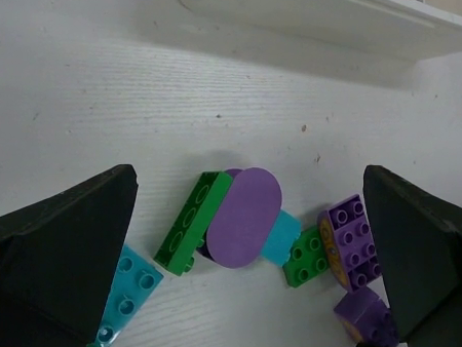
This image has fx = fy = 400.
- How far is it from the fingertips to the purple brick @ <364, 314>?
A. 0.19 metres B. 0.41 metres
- A. 0.19 metres
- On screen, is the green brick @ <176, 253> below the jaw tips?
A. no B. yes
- B. yes
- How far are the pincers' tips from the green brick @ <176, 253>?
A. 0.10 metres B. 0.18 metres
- A. 0.10 metres
